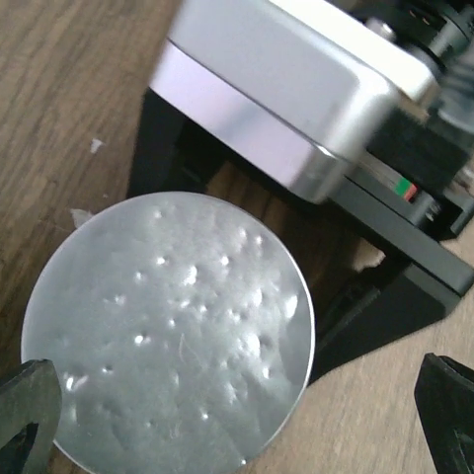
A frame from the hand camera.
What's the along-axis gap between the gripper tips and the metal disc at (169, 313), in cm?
~1.8 cm
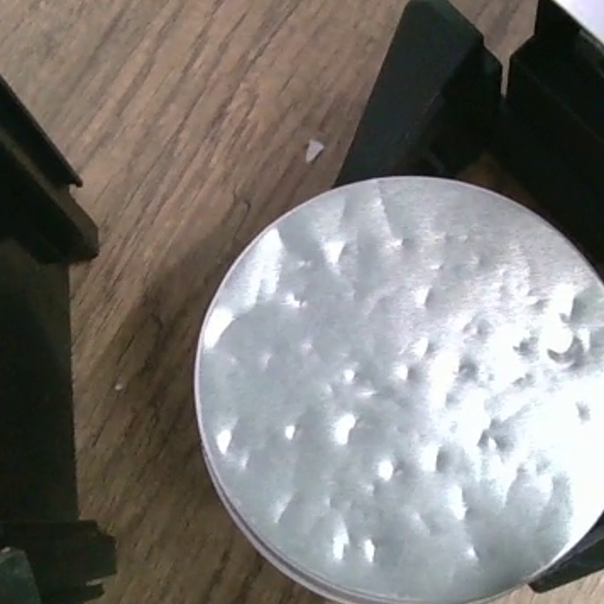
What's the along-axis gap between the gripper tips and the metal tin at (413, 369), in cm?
~3.6 cm
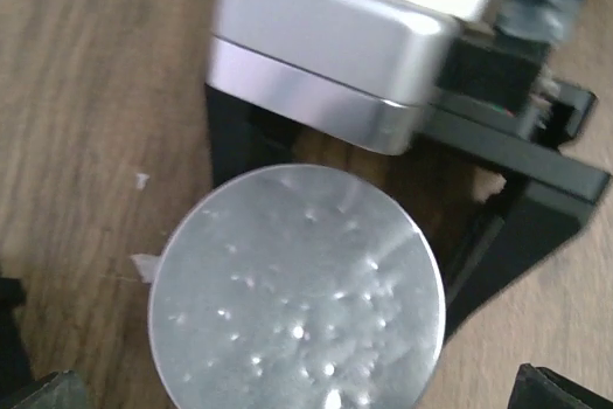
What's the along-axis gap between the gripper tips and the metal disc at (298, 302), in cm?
~3.4 cm
